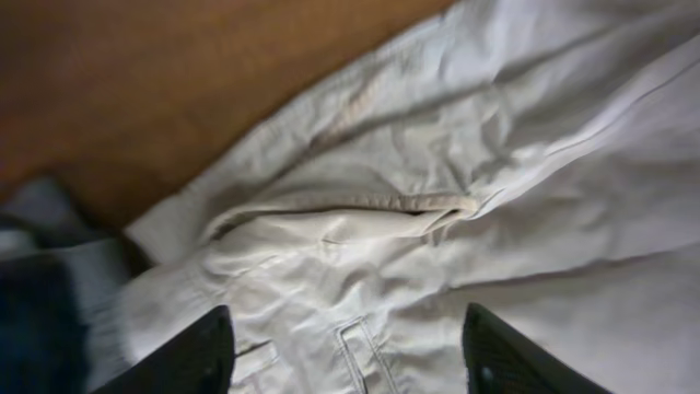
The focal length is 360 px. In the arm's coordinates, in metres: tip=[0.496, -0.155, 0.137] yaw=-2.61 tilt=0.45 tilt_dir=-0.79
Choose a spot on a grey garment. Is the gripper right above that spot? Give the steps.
Grey garment: pixel (45, 229)
Where the gripper would land: (372, 250)
Error right in the image ≈ -0.223 m
Error up in the image ≈ 0.008 m
Image right, in the arm's axes = (cos(yaw), sin(yaw)) = (cos(-2.61), sin(-2.61)) = (-0.862, -0.507)
Image up, in the arm's axes = (-sin(yaw), cos(yaw)) = (0.507, -0.862)
Move = error right * image right + error up * image up = -0.223 * (-0.862, -0.507) + 0.008 * (0.507, -0.862) = (0.196, 0.106) m
Goal = tip + move = (0.496, -0.155) + (0.196, 0.106) = (0.692, -0.049) m
Distance to move = sqrt(0.196^2 + 0.106^2) = 0.223 m
Lined up (within 0.02 m)? 0.223 >= 0.02, so no
